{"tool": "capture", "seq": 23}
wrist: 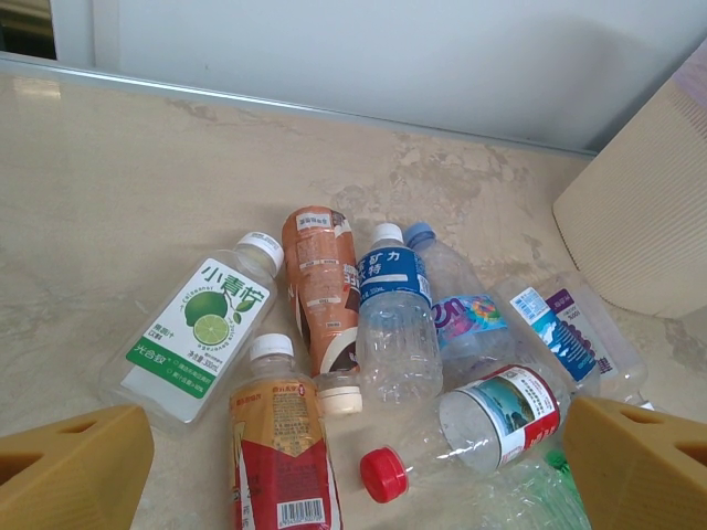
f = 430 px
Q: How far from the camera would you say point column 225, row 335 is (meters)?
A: 0.286
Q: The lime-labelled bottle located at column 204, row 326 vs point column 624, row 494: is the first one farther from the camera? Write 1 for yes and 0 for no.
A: 1
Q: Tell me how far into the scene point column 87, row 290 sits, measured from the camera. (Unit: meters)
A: 0.308
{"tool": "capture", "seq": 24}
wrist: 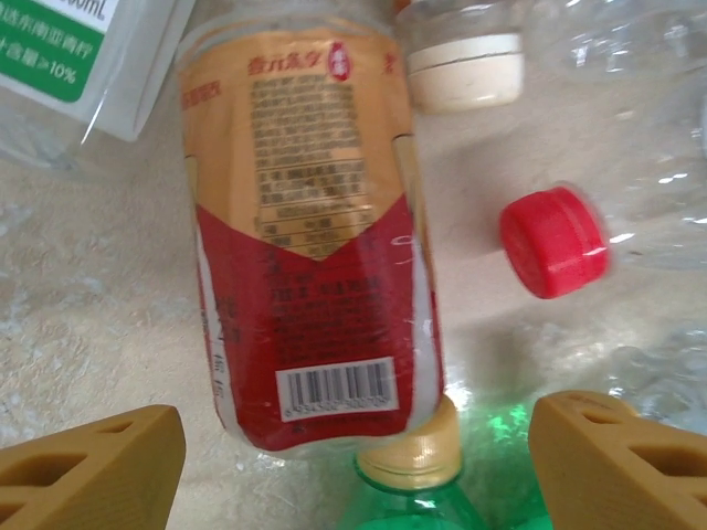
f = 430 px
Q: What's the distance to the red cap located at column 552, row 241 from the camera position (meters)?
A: 0.119
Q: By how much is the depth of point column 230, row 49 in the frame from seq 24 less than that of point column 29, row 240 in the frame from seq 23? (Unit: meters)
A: 0.225
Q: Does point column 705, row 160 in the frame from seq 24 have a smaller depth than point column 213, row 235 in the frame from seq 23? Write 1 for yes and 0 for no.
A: 1
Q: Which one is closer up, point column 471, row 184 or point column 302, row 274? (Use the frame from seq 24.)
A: point column 302, row 274
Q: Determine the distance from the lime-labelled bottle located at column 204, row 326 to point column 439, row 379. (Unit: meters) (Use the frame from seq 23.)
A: 0.170
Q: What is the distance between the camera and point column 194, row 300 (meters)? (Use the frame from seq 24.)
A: 0.146
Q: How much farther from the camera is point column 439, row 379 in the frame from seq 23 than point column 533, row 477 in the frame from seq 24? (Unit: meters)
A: 0.145
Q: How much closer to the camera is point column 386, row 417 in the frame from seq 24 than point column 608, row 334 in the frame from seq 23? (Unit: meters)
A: 0.320
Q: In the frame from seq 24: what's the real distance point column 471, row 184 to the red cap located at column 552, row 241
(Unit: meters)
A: 0.040
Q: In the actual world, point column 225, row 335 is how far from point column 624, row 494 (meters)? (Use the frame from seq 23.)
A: 0.248
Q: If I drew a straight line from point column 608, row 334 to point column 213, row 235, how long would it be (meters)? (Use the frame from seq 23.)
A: 0.382
